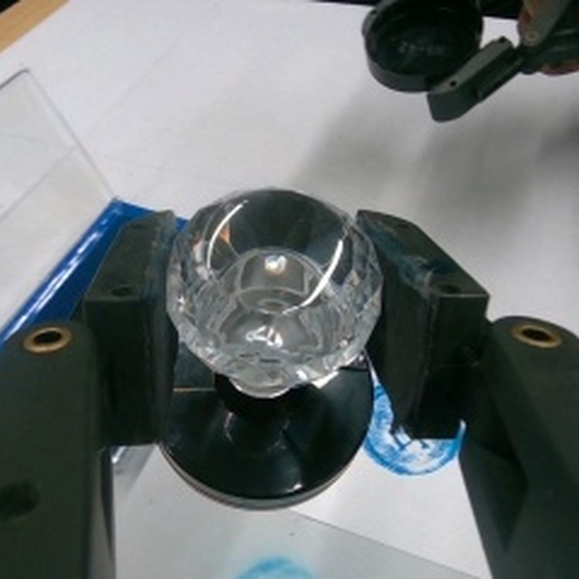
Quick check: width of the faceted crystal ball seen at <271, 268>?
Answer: roughly 4 centimeters
